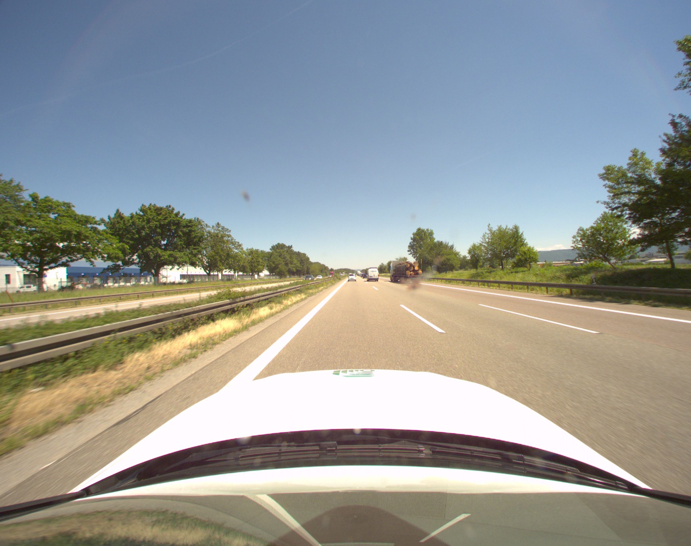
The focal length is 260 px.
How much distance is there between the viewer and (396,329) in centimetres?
703

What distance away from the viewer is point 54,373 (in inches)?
134

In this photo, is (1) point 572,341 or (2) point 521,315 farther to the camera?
(2) point 521,315

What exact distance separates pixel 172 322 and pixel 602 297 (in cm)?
1905

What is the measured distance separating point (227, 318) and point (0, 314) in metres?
20.8

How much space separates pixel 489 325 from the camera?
744cm

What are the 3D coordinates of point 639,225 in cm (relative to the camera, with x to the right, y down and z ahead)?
(1767, -275, 1581)

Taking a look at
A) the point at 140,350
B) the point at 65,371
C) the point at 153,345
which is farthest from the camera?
the point at 153,345

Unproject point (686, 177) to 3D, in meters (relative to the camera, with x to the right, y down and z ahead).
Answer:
(17.52, -4.81, 13.47)

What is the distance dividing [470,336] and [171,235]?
64.3 m

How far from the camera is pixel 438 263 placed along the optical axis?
56.2m

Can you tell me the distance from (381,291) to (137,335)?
1831cm

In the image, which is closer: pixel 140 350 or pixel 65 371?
pixel 65 371

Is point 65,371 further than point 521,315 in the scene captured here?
No

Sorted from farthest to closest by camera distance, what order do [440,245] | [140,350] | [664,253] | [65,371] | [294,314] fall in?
[440,245] > [664,253] > [294,314] > [140,350] > [65,371]

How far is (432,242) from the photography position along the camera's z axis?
2537 inches

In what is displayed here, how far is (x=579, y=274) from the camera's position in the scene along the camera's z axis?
2030 cm

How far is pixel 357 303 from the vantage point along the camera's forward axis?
13.0 meters

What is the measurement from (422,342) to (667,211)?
62.3 feet

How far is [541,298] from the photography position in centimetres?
1482

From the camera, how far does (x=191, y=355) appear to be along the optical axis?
16.0 ft

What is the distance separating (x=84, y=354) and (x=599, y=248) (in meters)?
30.8

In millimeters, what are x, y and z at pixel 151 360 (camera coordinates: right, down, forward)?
(-3455, 1533, 4502)
